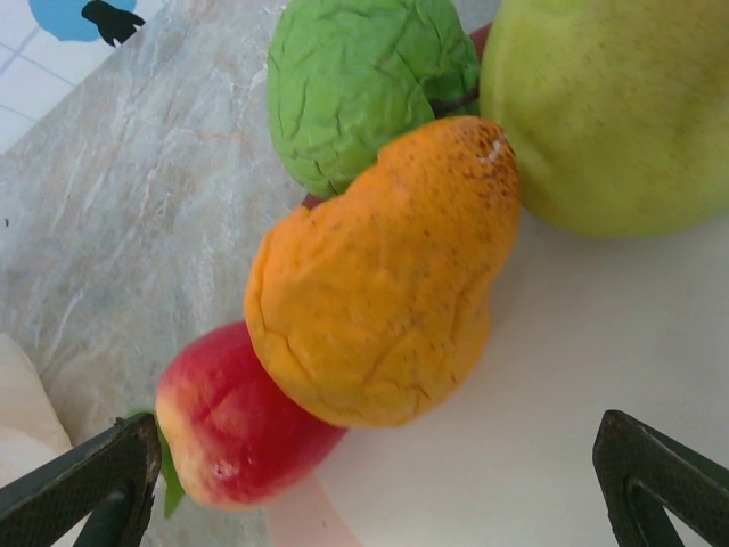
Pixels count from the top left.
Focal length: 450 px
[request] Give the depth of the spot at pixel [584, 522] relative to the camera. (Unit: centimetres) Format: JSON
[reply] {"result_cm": 11.9}
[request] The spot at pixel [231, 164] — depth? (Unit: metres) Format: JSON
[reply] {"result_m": 0.240}
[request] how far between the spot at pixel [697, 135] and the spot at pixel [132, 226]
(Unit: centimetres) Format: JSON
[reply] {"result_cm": 28.8}
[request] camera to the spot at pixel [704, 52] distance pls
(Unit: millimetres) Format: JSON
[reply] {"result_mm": 70}
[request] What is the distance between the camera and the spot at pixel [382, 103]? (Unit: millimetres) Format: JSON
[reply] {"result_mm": 112}
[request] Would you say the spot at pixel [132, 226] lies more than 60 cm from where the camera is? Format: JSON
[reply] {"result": false}
